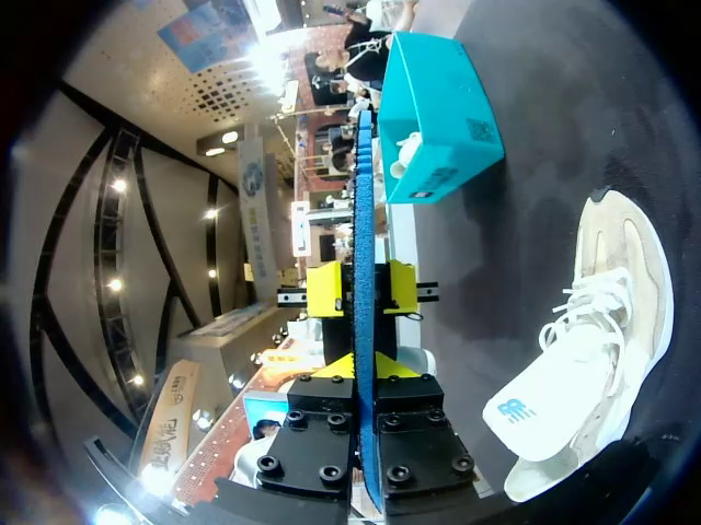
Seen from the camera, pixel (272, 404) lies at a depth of 126 centimetres.
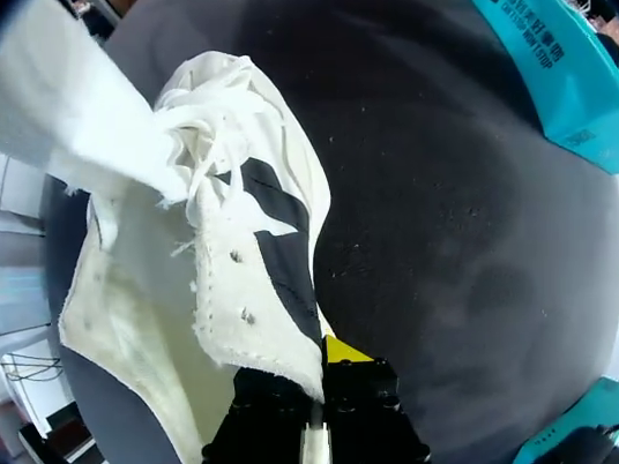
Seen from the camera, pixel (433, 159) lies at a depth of 17 centimetres.
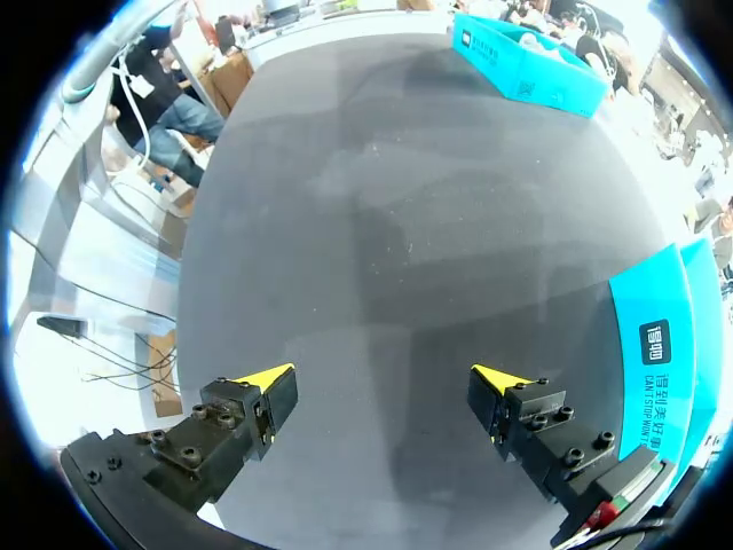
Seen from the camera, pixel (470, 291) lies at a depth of 25 centimetres.
